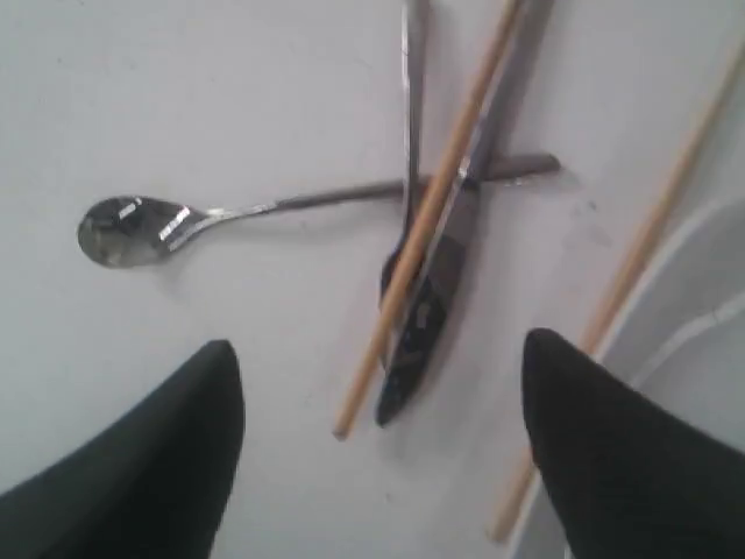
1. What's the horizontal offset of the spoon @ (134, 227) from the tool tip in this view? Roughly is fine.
106 millimeters to the left
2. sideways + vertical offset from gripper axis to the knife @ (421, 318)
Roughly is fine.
24 millimeters to the right, 42 millimeters down
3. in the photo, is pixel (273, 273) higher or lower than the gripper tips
higher
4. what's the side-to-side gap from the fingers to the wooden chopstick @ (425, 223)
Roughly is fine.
26 millimeters to the right
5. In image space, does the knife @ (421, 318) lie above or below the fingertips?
above
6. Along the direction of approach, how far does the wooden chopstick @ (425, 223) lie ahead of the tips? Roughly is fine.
138 millimeters
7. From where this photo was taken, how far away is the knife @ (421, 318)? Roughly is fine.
253 millimeters
